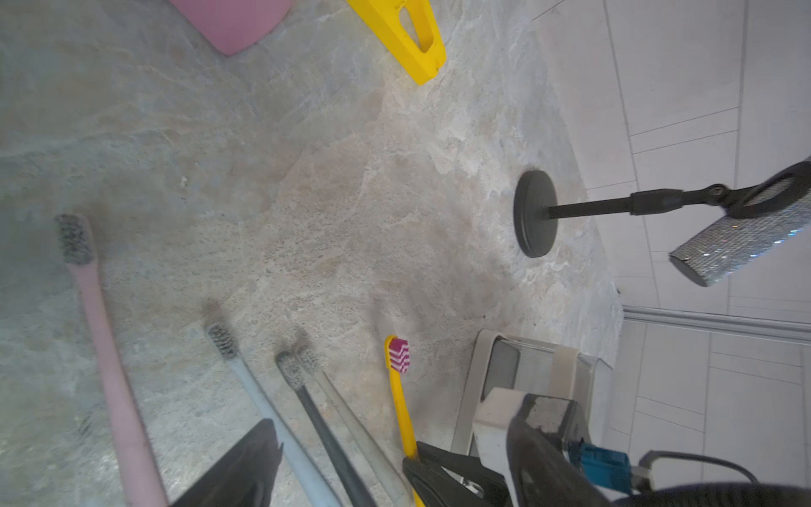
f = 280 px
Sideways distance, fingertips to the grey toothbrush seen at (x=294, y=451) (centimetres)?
Left by 6.4 cm
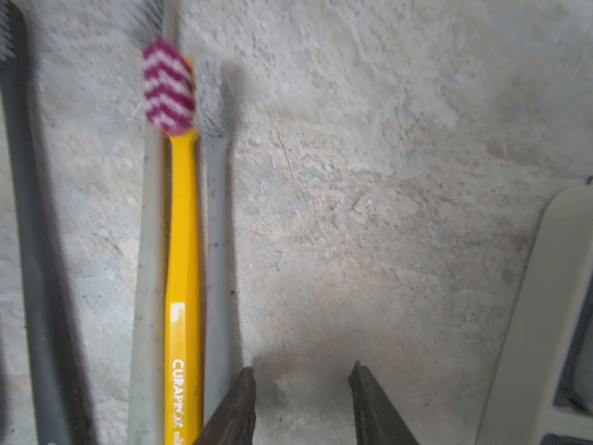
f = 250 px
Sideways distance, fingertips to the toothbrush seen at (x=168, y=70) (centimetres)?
Left by 4.1 cm
